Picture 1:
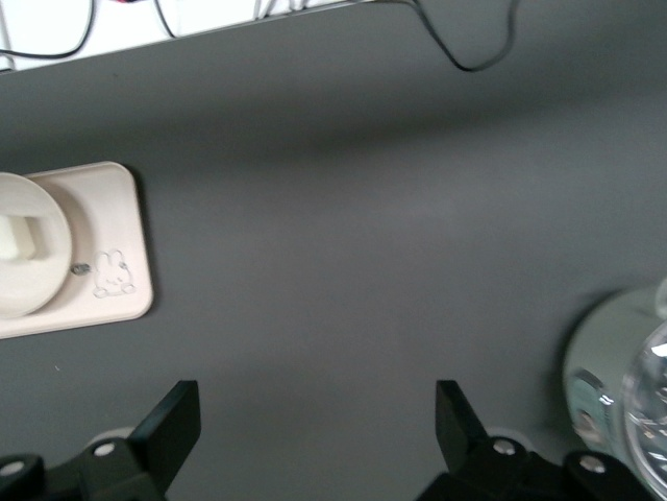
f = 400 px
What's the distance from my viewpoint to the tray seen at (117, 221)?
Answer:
0.576 meters
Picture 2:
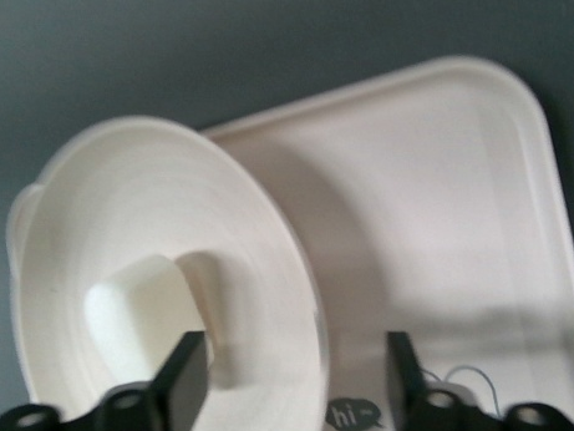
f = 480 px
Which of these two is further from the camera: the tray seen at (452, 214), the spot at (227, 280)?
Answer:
the spot at (227, 280)
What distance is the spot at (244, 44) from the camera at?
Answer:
0.241 meters
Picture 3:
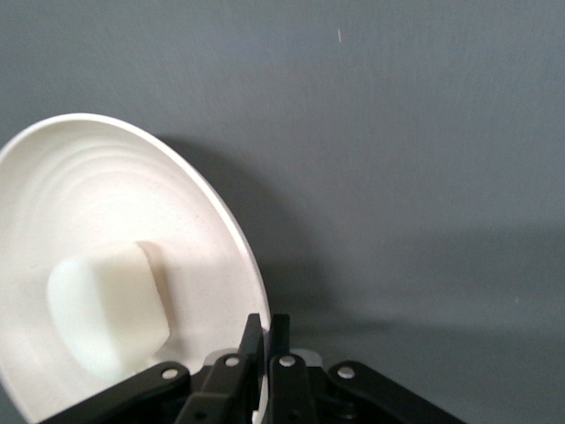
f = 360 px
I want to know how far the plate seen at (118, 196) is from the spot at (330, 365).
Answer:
0.146 meters
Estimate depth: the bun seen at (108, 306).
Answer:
0.165 meters
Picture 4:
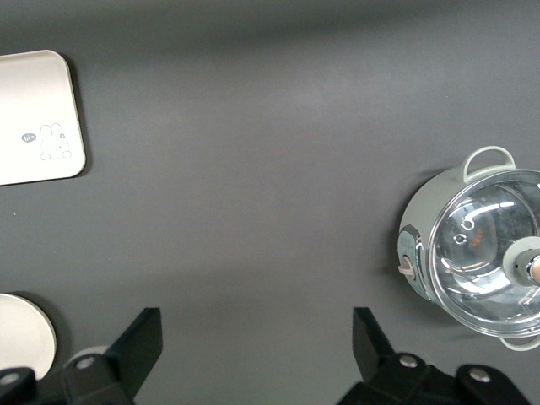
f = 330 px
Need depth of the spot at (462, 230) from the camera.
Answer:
0.465 meters
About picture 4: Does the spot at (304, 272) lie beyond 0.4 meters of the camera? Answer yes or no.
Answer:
yes
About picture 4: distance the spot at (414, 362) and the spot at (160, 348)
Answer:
0.116 meters
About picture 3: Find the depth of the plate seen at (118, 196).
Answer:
0.174 meters
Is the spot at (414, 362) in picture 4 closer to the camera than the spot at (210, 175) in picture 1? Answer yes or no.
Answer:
yes
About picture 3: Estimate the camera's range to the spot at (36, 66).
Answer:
0.209 meters
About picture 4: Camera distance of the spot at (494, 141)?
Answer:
0.566 meters
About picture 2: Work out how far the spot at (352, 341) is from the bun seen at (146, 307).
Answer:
0.095 meters
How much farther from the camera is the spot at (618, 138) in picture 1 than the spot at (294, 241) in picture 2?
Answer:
0.322 meters
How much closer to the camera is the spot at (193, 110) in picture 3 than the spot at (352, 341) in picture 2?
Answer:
0.029 meters
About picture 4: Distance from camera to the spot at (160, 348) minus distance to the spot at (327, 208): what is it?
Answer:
-0.436 meters
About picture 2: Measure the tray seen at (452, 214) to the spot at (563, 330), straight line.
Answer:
0.061 meters
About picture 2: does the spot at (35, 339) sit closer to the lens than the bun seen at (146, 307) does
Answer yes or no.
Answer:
no
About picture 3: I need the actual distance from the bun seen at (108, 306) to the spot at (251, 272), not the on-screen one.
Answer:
0.072 meters
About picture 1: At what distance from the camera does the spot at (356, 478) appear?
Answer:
0.577 meters
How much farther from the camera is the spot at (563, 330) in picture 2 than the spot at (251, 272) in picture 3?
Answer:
0.035 meters
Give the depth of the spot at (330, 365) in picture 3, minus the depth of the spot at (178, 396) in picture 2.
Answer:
0.067 meters
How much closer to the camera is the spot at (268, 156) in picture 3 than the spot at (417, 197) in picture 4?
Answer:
0.358 meters
